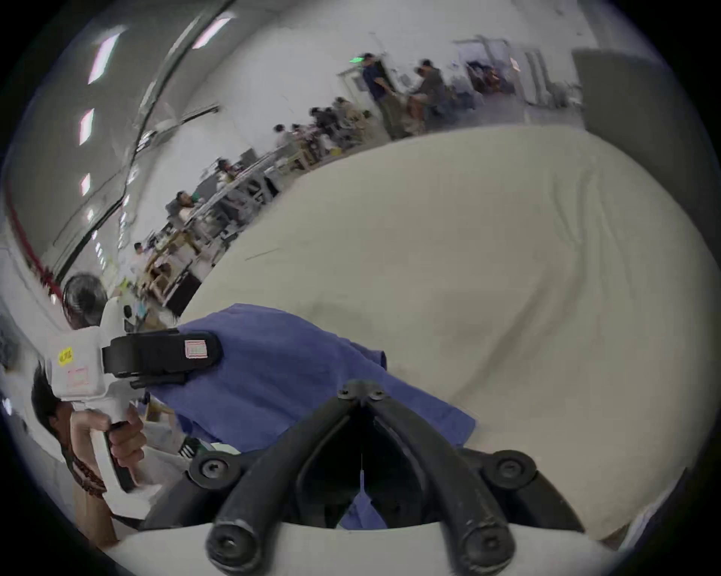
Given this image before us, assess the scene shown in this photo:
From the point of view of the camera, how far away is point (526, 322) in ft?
0.725

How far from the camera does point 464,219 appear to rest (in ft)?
1.292

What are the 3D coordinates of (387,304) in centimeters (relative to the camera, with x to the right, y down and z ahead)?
(4.3, 2.6, 33.5)

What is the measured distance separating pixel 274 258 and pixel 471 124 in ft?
13.352

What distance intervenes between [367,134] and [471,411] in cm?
593.3

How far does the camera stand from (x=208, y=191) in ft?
5.799

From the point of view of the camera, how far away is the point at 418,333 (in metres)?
0.283

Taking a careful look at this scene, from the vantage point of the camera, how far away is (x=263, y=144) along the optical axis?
6339 mm

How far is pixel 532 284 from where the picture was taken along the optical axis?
246 millimetres

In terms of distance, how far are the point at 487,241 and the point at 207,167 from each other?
11.469 metres

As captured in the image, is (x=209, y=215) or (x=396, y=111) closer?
(x=209, y=215)

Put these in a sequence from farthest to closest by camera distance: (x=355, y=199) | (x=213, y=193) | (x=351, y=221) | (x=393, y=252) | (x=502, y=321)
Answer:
(x=213, y=193) > (x=355, y=199) > (x=351, y=221) > (x=393, y=252) > (x=502, y=321)

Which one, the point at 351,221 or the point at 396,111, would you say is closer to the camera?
the point at 351,221

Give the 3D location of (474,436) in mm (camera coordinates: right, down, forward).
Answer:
(122, 158, 170)

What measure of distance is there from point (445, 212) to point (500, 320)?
28.4cm

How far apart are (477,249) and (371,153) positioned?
1.006 metres

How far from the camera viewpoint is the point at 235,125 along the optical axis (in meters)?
5.673

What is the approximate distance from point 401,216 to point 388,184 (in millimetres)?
236

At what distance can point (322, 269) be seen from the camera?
18.55 inches

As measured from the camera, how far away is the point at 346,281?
16.26 inches

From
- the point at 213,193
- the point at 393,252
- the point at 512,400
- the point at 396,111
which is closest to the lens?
the point at 512,400

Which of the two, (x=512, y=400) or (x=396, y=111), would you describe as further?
(x=396, y=111)

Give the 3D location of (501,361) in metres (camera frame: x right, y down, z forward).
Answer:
(0.168, 0.087, 0.209)
